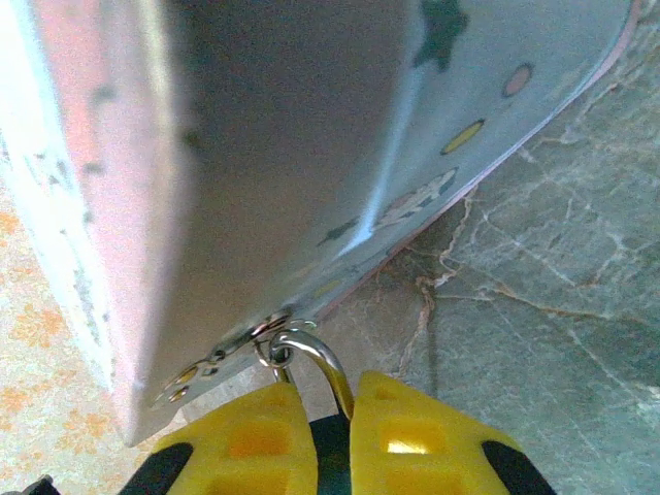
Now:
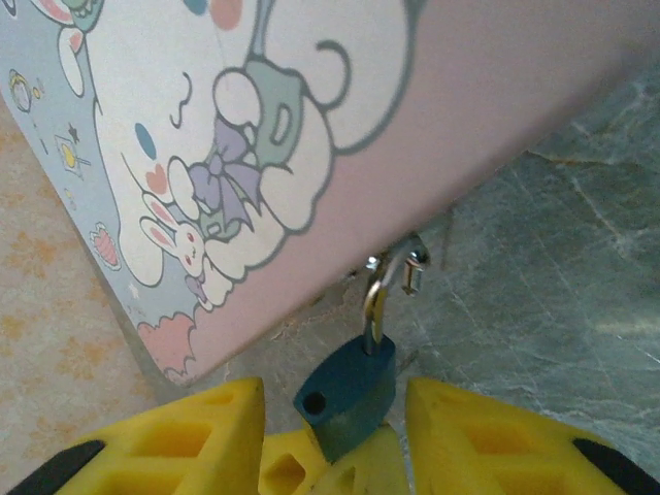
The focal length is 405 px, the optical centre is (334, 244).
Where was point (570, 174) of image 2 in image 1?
[565, 325]
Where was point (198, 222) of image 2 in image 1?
moved
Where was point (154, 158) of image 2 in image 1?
moved
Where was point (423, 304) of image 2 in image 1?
hidden
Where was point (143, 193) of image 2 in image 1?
moved
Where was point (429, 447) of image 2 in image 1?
moved
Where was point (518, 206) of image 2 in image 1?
[517, 354]
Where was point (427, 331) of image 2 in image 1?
hidden
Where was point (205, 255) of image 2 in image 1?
moved
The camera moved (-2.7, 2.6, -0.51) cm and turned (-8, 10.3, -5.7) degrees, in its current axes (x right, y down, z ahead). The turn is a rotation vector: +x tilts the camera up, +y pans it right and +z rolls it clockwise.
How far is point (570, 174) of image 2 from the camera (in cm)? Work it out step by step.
Same point in image 1: (565, 325)
Lens distortion: small
Corrected for the turn = (565, 325) rotated by (8, -10.3, 5.7) degrees = (468, 280)
Disparity in y = 280 - 174 = 106 px
Pixels from centre = 280 - 244 = 36 px
Depth = (focal length × move down - pixels from centre × move ahead) / disparity = (405 × 2.6 - 36 × (-0.51)) / 106 = (1053 - (-18.36)) / 106 = 1071.36 / 106 = 10.1 cm
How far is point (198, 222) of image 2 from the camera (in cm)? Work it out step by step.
Same point in image 1: it moved, so can't triangulate
Estimated depth ≈ 8.4 cm
